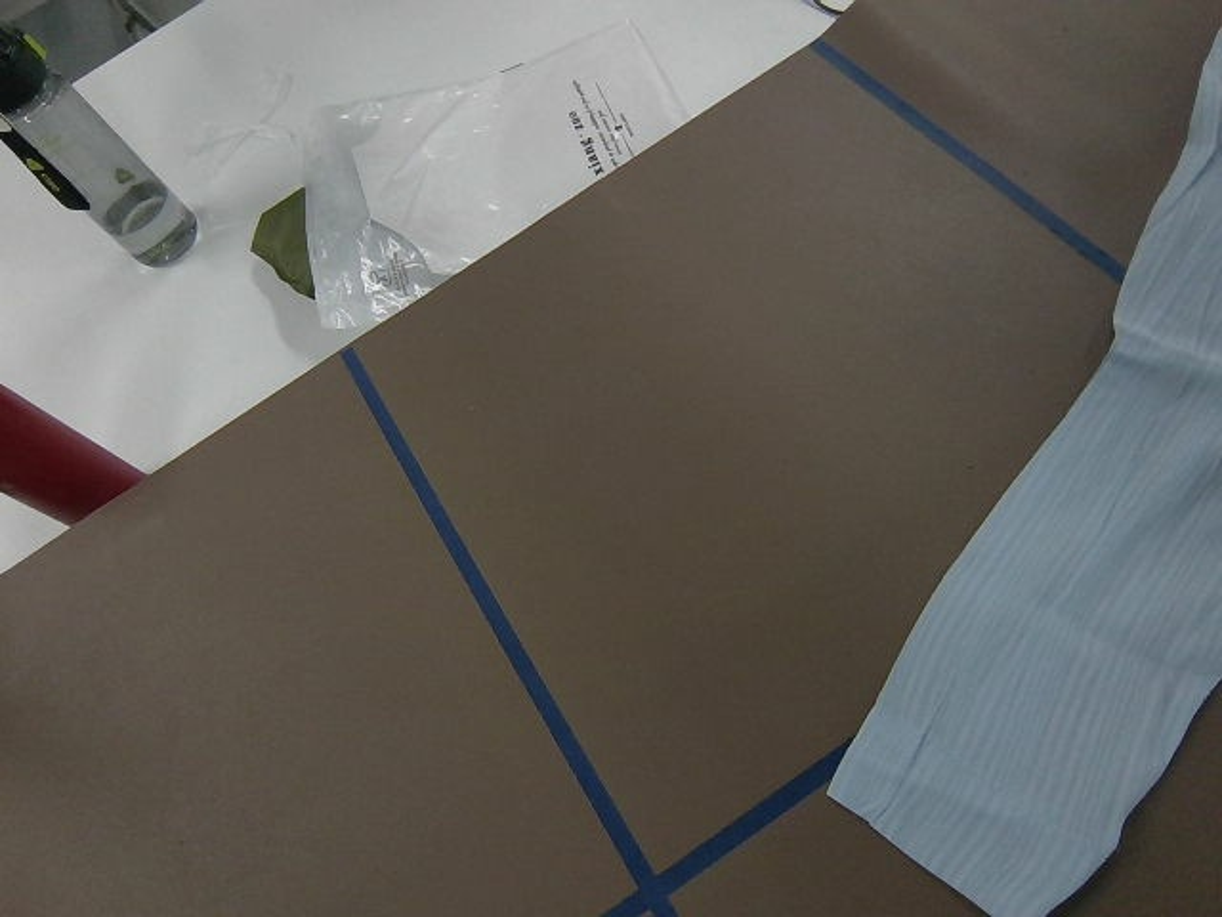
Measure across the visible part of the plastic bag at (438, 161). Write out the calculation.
Physical span ≈ 36.3 cm
Opposite edges: (307, 240), (642, 41)
Span in pixels = √((642 − 307)² + (240 − 41)²) = 390 px
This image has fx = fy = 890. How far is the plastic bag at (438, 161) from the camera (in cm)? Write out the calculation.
Distance = focal length × physical span / span in pixels = 890 × 36.3 / 390 = 82.8 cm
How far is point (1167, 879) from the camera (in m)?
0.373
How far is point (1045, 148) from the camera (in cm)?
55.1
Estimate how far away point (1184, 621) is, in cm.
41.4
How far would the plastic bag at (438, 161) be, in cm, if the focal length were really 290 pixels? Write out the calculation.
Distance = focal length × physical span / span in pixels = 290 × 36.3 / 390 = 27.0 cm
